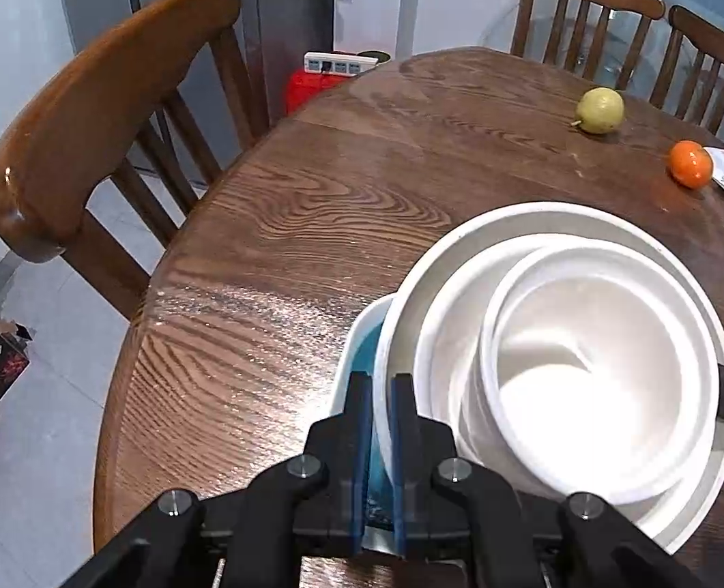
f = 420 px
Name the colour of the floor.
Light grey
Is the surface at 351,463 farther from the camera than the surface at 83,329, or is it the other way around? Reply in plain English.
The surface at 83,329 lies farther out.
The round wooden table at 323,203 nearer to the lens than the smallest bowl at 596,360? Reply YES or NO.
NO.
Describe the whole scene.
A black two-fingered gripper reaches over a dark wooden table with a curved edge, where white bowls are nested inside one another beside a blue-lined dish. A yellow-green fruit and an orange fruit sit toward the far side of the table. Wooden chairs stand around it, and a white power strip rests near something red beyond the table's edge.
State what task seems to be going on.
The gripper seems to be stacking or unstacking the nested dishes.
